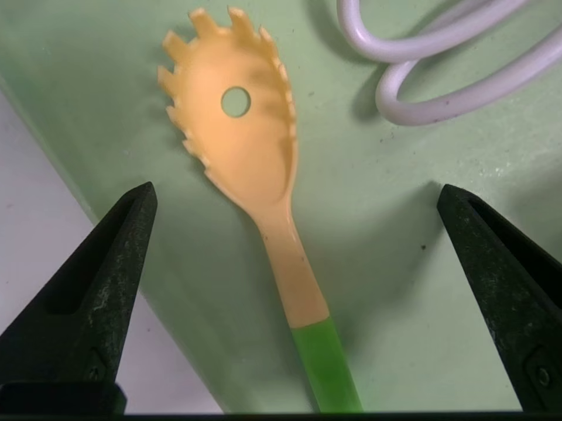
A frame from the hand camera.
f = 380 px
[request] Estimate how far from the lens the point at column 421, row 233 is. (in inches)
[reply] 5.2
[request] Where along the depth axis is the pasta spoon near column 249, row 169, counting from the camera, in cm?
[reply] 12.4
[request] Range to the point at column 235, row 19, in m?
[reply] 0.110
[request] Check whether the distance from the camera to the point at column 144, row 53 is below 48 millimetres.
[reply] No
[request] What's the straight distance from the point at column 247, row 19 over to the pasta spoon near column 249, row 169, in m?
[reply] 0.045
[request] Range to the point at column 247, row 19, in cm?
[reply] 11.0
